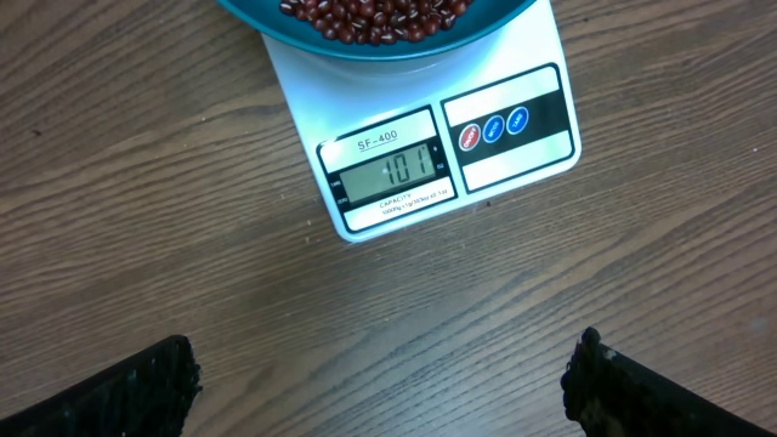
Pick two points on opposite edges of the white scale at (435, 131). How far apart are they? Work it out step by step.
Real size ~ 15.2 cm
Opposite edges: (302, 141), (566, 69)
Size in pixels = sqrt((566 - 302)**2 + (141 - 69)**2) = 274 px
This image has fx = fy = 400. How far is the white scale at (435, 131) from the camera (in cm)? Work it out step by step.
Distance from the camera = focal length * real size / size in pixels = 400 * 15.2 / 274 = 22.2 cm
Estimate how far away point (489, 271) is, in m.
0.26
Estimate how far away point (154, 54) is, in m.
0.23
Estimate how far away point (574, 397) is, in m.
0.10
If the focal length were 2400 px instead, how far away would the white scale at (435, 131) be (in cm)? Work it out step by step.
Distance from the camera = focal length * real size / size in pixels = 2400 * 15.2 / 274 = 133.1 cm
